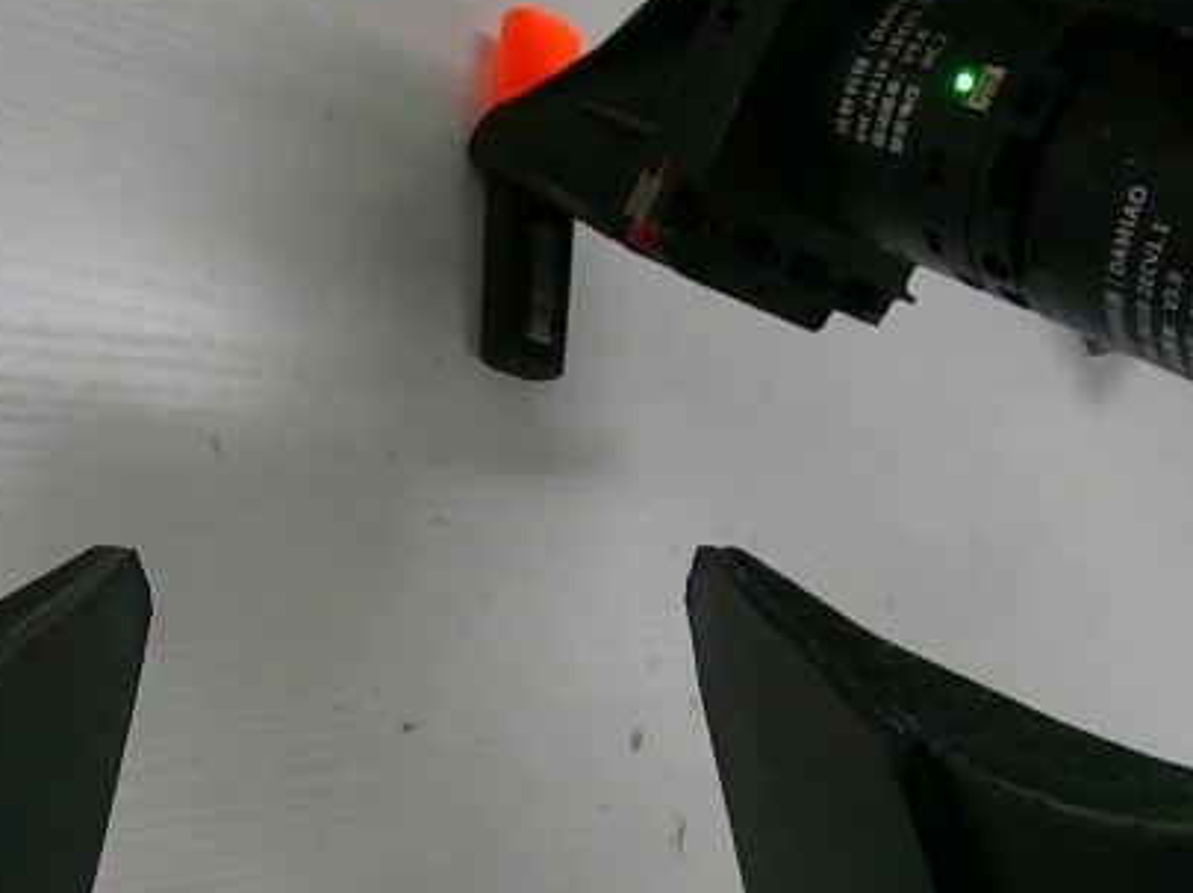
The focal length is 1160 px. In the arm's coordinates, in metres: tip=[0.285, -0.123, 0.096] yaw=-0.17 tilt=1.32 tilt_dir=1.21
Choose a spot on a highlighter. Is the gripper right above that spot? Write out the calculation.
Highlighter: pixel (528, 222)
Spot straight below the gripper: (149, 669)
Error right in the image ~ 0.085 m
Error up in the image ~ 0.120 m
Image right, in the arm's axes = (cos(yaw), sin(yaw)) = (cos(-0.17), sin(-0.17)) = (0.986, -0.169)
Image up, in the arm's axes = (-sin(yaw), cos(yaw)) = (0.169, 0.986)
Move = error right * image right + error up * image up = 0.085 * (0.986, -0.169) + 0.120 * (0.169, 0.986) = (0.104, 0.104) m
Goal = tip + move = (0.285, -0.123) + (0.104, 0.104) = (0.389, -0.019) m
Distance to move = sqrt(0.104**2 + 0.104**2) = 0.147 m
Lined up (within 0.02 m)? 0.147 >= 0.02, so no
